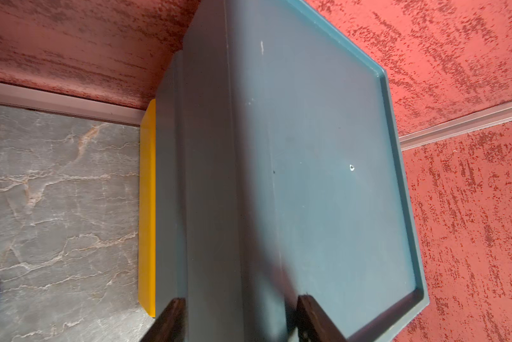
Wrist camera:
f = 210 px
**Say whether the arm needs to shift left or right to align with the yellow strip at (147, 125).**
left

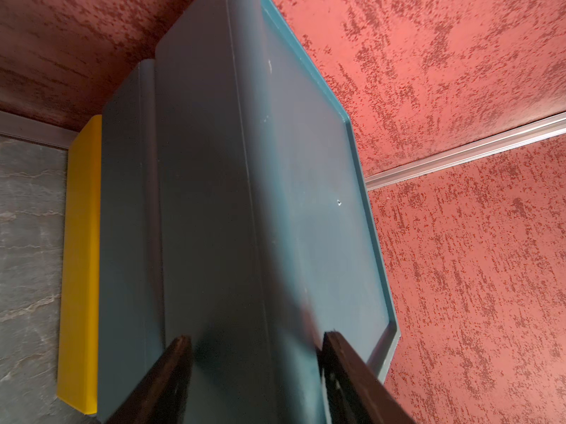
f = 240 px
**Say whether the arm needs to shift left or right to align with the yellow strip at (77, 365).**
left

